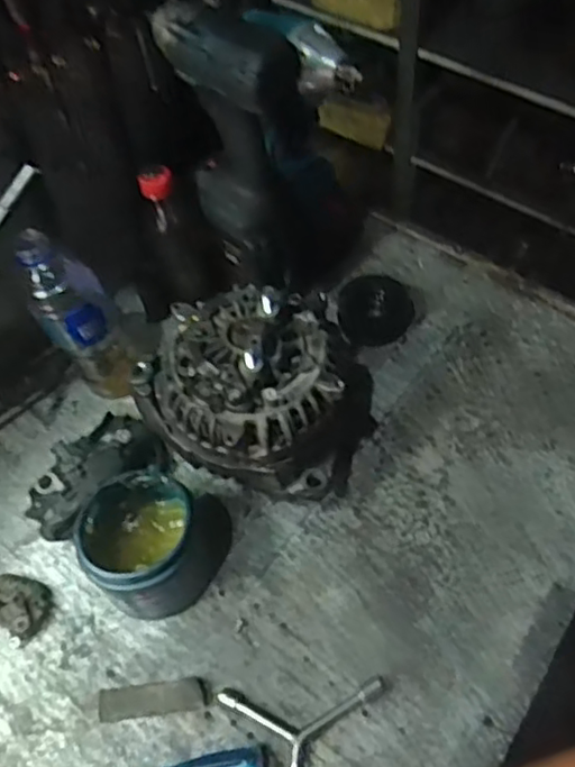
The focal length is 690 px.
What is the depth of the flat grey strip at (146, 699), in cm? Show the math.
Edge pixels: (97, 707), (208, 691)
Physical size ≈ 8.7 cm
Apparent size = √((208 - 97)² + (707 - 691)²) = 112 px
Depth = focal length × physical size / apparent size = 690 × 8.7 / 112 = 53.6 cm
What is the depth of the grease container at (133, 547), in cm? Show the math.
Edge pixels: (73, 543), (225, 543)
Physical size ≈ 12.6 cm
Apparent size = 225 - 73 = 152 px
Depth = focal length × physical size / apparent size = 690 × 12.6 / 152 = 57.2 cm
